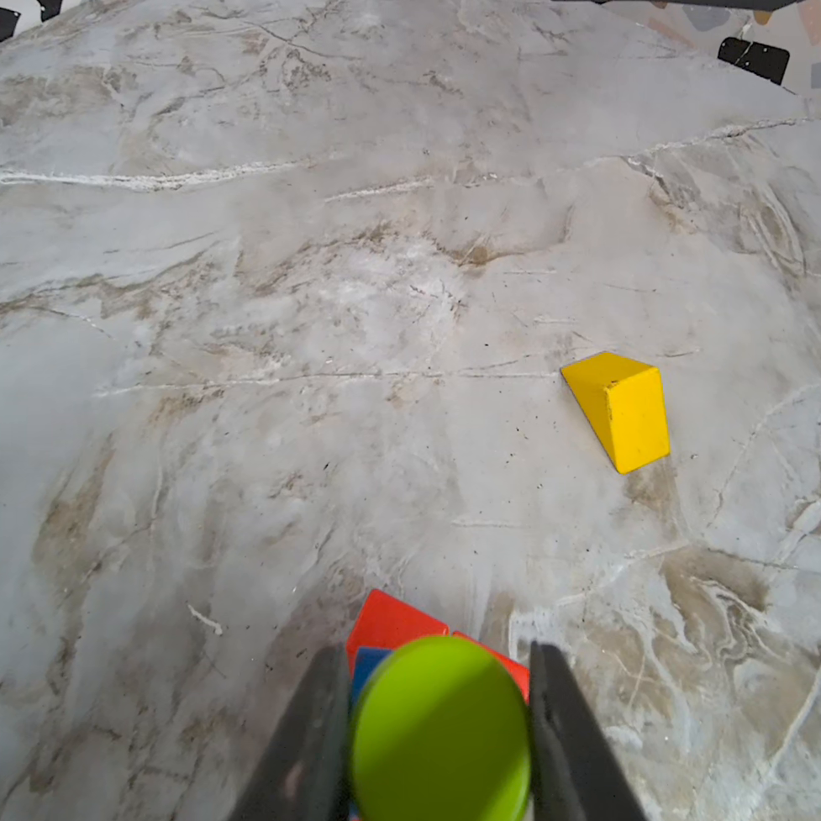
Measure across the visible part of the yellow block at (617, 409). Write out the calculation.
Real span ~ 3.7 cm
Opposite edges: (590, 425), (662, 385)
Span in pixels = sqrt((662 - 590)**2 + (425 - 385)**2) = 82 px
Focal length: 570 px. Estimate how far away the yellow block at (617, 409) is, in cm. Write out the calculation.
Depth = focal length * real span / span in pixels = 570 * 3.7 / 82 = 25.7 cm
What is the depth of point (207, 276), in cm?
31.2
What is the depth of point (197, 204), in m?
0.337
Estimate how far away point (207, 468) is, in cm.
25.9
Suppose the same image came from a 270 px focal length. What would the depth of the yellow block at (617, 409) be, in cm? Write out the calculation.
Depth = focal length * real span / span in pixels = 270 * 3.7 / 82 = 12.2 cm
